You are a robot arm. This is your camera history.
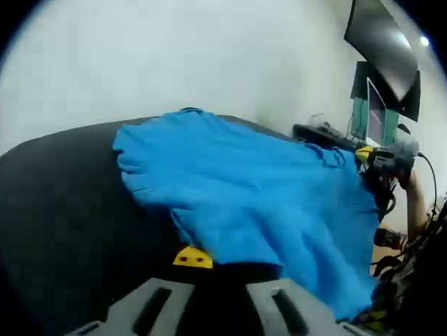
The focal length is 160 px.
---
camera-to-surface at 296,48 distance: 0.758 m
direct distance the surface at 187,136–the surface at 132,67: 0.391 m
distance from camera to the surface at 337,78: 1.278 m
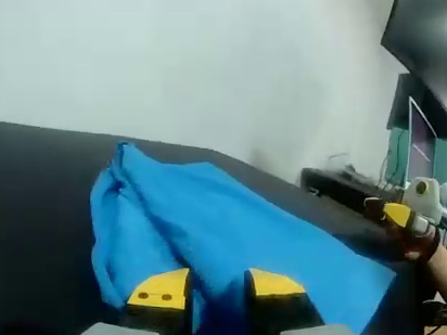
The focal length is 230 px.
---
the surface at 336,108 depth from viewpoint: 1.312 m
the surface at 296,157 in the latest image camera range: 1.217 m
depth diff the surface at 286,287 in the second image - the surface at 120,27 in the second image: -0.389 m
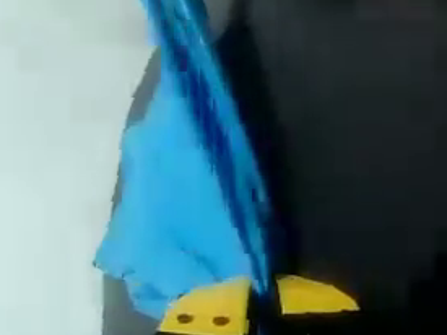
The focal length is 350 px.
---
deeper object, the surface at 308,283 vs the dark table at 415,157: the surface at 308,283
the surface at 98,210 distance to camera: 0.699 m
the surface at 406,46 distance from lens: 0.088 m
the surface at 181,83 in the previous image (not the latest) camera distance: 0.658 m
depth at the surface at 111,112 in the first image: 0.424 m
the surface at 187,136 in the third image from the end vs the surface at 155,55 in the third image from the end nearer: the surface at 187,136 in the third image from the end
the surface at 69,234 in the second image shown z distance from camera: 0.143 m
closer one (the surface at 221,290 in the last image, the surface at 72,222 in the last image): the surface at 221,290 in the last image
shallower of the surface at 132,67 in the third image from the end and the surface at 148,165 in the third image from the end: the surface at 148,165 in the third image from the end
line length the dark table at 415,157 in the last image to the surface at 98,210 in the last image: 0.701 m
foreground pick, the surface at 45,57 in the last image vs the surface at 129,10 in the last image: the surface at 45,57 in the last image
